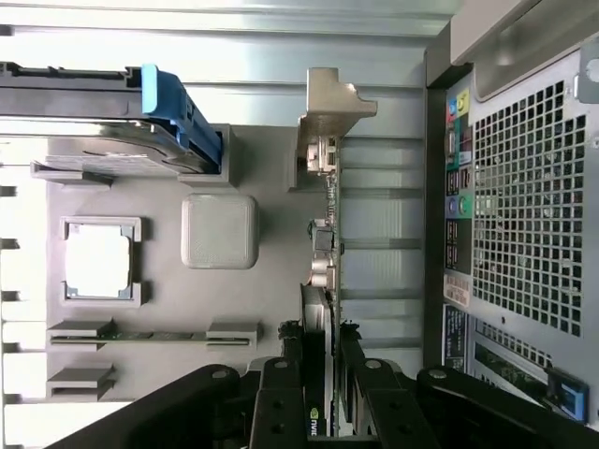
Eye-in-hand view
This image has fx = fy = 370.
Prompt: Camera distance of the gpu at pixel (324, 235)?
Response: 15 cm.

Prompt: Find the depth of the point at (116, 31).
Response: 28 cm.

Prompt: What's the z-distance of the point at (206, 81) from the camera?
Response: 28 cm.

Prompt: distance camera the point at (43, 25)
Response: 28 cm.

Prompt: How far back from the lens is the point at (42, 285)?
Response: 28 cm.

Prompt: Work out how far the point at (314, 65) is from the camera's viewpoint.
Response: 28 cm.

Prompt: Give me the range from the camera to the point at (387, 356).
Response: 29 cm.

